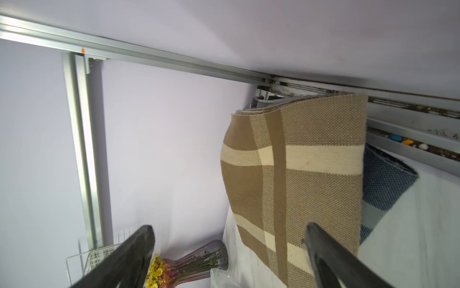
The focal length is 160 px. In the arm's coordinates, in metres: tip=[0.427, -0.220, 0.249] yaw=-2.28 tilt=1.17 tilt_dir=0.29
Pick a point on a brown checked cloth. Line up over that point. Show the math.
Brown checked cloth: pixel (293, 148)
Where the gripper would land: (388, 194)
Offset right in the picture ≈ -0.073 m
Offset up in the picture ≈ 0.050 m
Picture right, in the arm's axes = (cos(yaw), sin(yaw)) = (cos(-2.28), sin(-2.28)) = (-0.651, -0.759)
Picture up, in the arm's axes = (-sin(yaw), cos(yaw)) = (0.759, -0.651)
Move = offset right · picture right + offset up · picture up = -0.073 · (-0.651, -0.759) + 0.050 · (0.759, -0.651) = (0.085, 0.023) m
New position = tip + move = (0.427, -0.220) + (0.085, 0.023) = (0.512, -0.197) m
Distance to move = √(0.085² + 0.023²) = 0.088 m
Lined up to begin with (within 0.02 m)? 0.088 ≥ 0.02, so no
